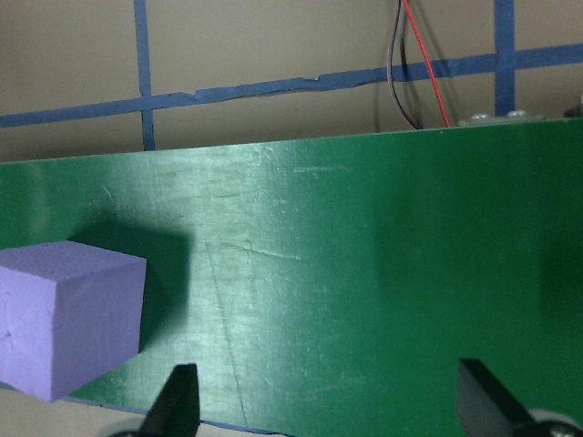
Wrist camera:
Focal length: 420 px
**Question:** Need depth of the spot at pixel [433, 369] from the camera. Use metres. Format: JSON
**Answer:** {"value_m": 0.194}

**Question:** Verify: the spot at pixel [207, 187] has smaller depth from the camera than the spot at pixel [415, 175]. Format: JSON
**Answer:** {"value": false}

**Question:** At what distance from the camera does the spot at pixel [457, 56] appear (metres)? Format: JSON
**Answer:** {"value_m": 0.236}

**Question:** The spot at pixel [352, 339] — depth (metres)? Format: JSON
**Answer:** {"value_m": 0.205}

**Question:** Report the depth value at the spot at pixel [387, 330]. Use metres. Format: JSON
**Answer:** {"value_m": 0.199}

